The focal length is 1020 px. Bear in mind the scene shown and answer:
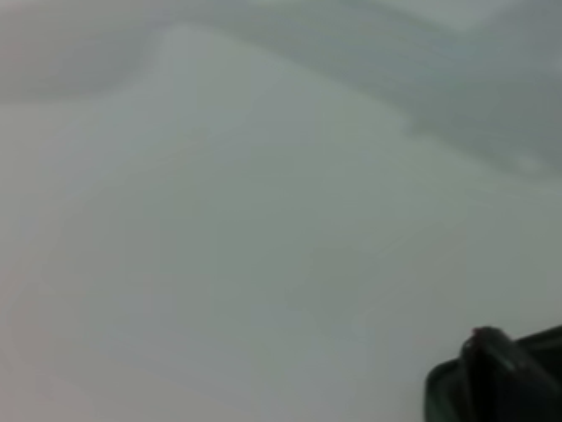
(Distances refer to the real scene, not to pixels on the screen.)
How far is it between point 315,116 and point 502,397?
6.31 inches

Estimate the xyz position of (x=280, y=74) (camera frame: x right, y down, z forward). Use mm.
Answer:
(0, -55, 412)

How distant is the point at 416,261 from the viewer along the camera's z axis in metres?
0.320

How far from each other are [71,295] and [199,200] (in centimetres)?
5.6

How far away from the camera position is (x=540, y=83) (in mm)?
395

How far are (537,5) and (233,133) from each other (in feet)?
0.518

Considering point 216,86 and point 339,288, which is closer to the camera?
point 339,288

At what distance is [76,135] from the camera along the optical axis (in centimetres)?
38.7

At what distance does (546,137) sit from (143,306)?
0.159 meters

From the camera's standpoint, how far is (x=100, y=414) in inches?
11.16

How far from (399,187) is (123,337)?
10.8 cm

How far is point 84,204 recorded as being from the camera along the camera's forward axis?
35.4 cm

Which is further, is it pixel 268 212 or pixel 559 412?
pixel 268 212

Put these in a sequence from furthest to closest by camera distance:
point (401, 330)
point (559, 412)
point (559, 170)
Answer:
point (559, 170)
point (401, 330)
point (559, 412)

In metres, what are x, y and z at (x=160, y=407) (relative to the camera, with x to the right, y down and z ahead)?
(-0.032, 0.054, 0.283)

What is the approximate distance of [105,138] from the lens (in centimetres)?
38.5

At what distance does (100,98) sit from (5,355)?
5.29 inches

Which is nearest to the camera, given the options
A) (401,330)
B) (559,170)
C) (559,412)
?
(559,412)

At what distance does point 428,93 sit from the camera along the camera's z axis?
394 mm

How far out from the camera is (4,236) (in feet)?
1.130

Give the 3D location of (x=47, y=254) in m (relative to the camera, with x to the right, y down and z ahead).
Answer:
(-0.074, 0.014, 0.335)

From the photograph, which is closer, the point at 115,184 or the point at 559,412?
the point at 559,412

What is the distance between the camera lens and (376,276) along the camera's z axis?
316 millimetres
